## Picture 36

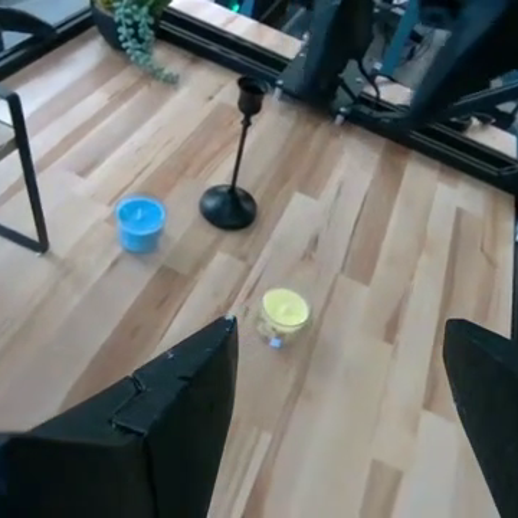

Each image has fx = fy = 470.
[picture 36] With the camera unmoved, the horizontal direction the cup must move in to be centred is right.
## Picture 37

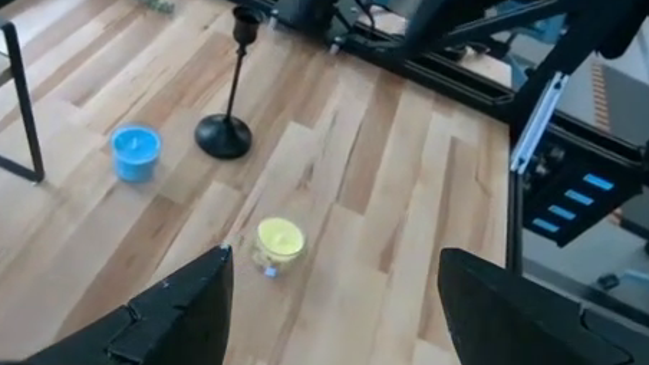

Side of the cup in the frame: left.
